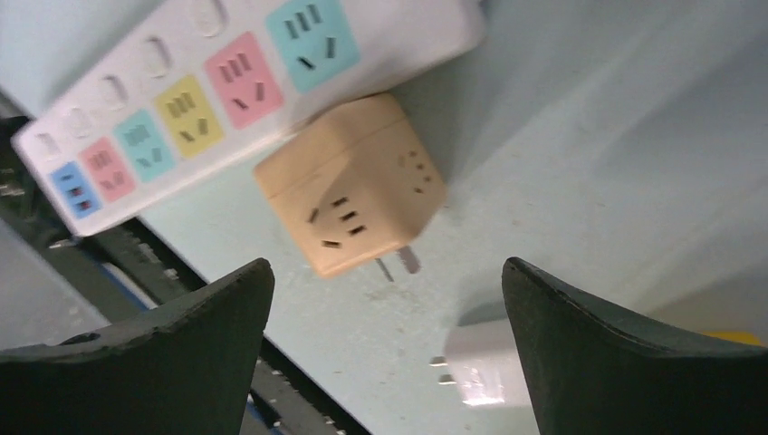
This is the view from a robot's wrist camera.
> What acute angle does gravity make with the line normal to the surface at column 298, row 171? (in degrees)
0°
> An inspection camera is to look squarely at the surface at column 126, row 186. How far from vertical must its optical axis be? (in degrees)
2°
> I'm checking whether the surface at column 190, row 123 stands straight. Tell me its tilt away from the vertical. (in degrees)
90°
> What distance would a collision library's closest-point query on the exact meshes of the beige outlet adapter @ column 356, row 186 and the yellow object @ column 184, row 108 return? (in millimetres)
46 mm
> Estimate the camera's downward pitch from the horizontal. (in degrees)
58°
